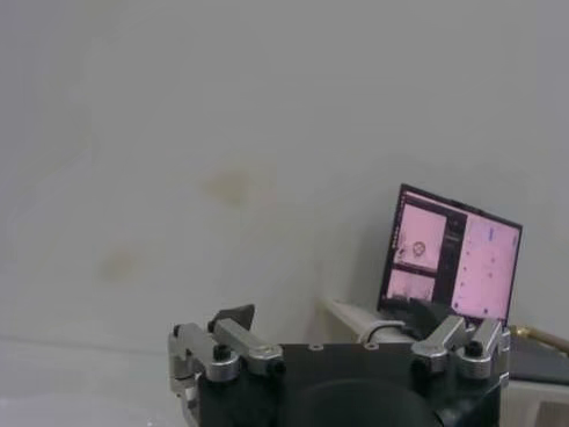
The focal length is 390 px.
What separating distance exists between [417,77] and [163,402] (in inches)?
29.36

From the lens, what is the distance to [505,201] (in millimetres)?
869

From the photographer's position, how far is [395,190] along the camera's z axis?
0.793m

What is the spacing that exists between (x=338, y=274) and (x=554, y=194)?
0.612 meters

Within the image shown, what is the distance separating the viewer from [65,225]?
632 millimetres

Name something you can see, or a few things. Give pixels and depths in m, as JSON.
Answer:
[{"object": "laptop", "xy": [453, 258], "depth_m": 0.749}]

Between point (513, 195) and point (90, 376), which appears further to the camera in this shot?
point (513, 195)

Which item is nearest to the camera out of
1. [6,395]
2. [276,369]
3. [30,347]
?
[276,369]

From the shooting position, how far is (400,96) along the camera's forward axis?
2.566 ft

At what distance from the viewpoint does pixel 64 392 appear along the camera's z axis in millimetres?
503

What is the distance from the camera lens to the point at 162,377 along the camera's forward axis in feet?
1.934

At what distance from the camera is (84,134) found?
63.3cm

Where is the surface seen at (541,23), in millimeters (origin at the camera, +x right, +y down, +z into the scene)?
(611, -451, 860)

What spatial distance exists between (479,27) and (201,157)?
0.671 meters

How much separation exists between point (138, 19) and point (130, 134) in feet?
0.609

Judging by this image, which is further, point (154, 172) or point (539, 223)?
point (539, 223)

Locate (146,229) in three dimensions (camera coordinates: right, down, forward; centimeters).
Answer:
(-22.9, 2.6, 66.4)

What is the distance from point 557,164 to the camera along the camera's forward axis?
90.6 cm
